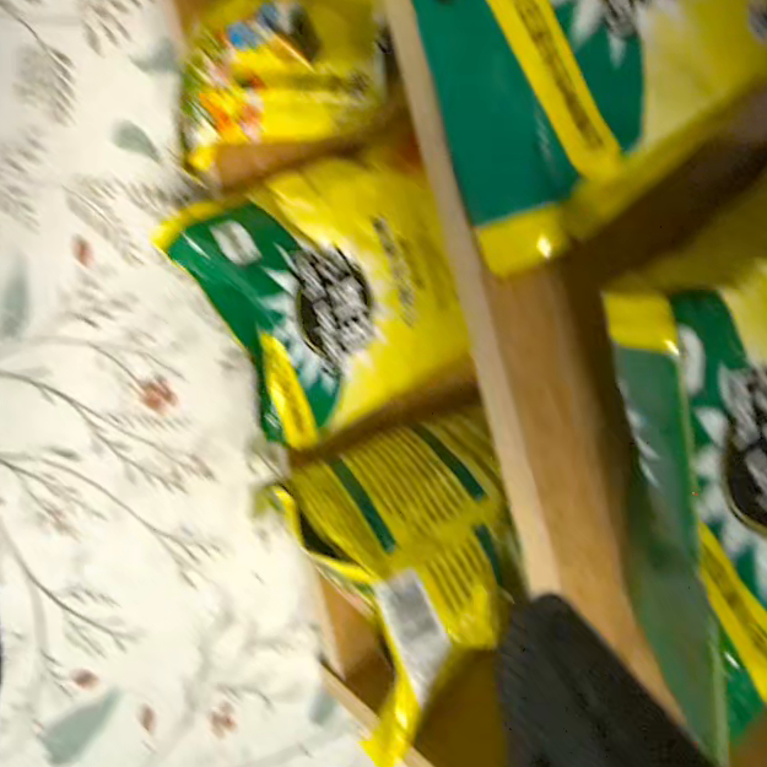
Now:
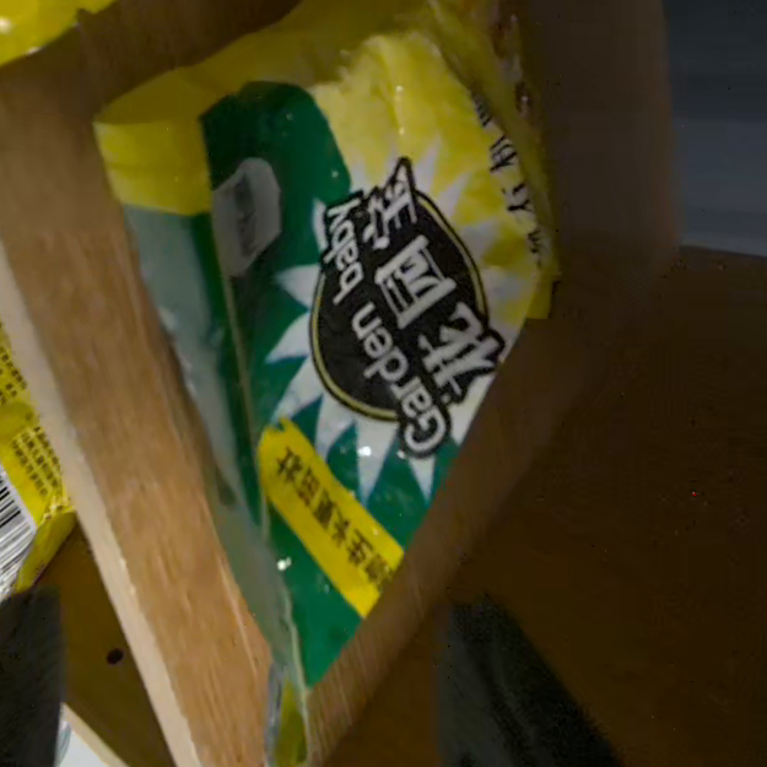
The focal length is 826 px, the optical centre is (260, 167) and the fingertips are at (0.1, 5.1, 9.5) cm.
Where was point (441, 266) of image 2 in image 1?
out of view
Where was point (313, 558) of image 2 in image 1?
[726, 634]
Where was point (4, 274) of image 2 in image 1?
[505, 396]
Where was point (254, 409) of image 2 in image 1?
[692, 498]
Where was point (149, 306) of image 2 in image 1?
[618, 416]
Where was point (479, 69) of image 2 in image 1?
out of view
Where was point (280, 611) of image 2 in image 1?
[707, 669]
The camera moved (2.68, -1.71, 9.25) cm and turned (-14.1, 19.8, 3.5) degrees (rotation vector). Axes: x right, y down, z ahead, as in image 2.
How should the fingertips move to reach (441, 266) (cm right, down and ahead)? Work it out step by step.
Same point in image 1: out of view, so can't triangulate
Depth by eye: about 14.6 cm
Right of the camera = (x - centre x) * depth / focal length = (441 - 260) * 14.6 / 826 = 3.2 cm
Down from the camera = (y - centre y) * depth / focal length = (266 - 167) * 14.6 / 826 = 1.7 cm
From the fingertips = (right, down, depth) - fingertips = (3.2, 1.7, 14.6) - (0.1, 5.1, 9.5) = (3.1, -3.4, 5.1) cm
Is that point where the fingertips would close? no
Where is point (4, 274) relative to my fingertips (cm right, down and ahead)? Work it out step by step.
Same point in image 1: (505, 396)
Lens distortion: small
Without the rotation = (505, 396) rotated by (14.1, -19.8, -3.5) degrees = (215, 175)
Parallax in x = 215 - 4 = 211 px
Pixels from centre = 215 - 260 = -45 px
Depth = (focal length * move right - pixels from centre * move ahead) / parallax = (826 * 2.68 - (-45) * 9.25) / 211 = (2213.68 - (-416.25)) / 211 = 2629.93 / 211 = 12.5 cm
Right of the camera = (x - centre x) * depth / focal length = (4 - 260) * 12.5 / 826 = -3.9 cm
Down from the camera = (y - centre y) * depth / focal length = (274 - 167) * 12.5 / 826 = 1.6 cm
From the fingertips = (right, down, depth) - fingertips = (-3.9, 1.6, 12.5) - (0.1, 5.1, 9.5) = (-4.0, -3.5, 3.0) cm
Is that point where the fingertips would close? no
